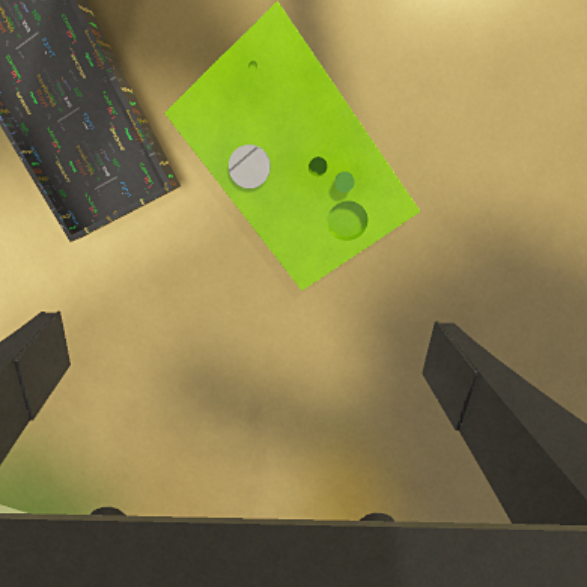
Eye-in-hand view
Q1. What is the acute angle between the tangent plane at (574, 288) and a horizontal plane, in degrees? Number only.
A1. 0

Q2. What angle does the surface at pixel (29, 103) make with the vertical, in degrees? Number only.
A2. 90

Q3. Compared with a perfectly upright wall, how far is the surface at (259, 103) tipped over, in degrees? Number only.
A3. 90

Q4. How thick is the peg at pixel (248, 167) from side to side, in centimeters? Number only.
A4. 4

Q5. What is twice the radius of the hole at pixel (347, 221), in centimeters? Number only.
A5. 4

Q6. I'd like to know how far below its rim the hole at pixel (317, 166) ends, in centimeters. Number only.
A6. 2

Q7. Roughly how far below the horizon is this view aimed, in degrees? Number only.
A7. 69

